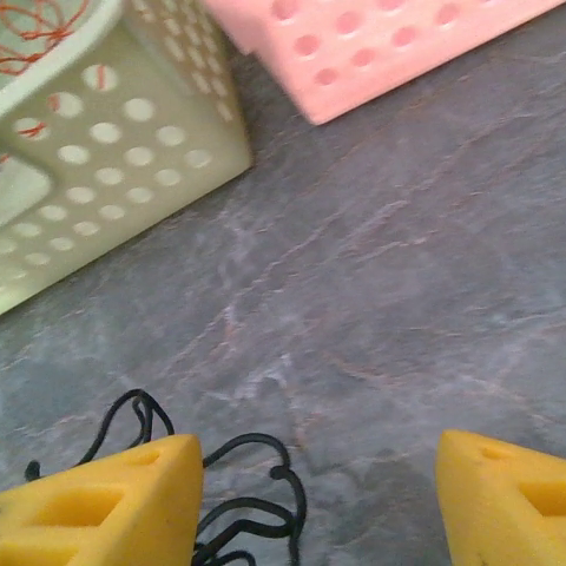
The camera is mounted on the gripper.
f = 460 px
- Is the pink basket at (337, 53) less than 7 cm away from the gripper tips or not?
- no
